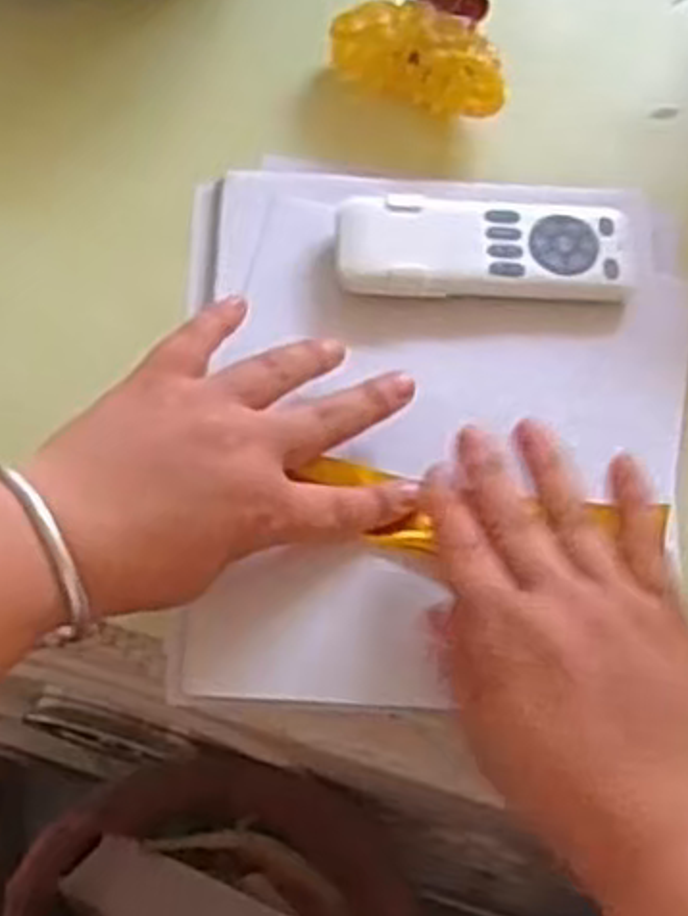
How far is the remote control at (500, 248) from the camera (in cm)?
54.8
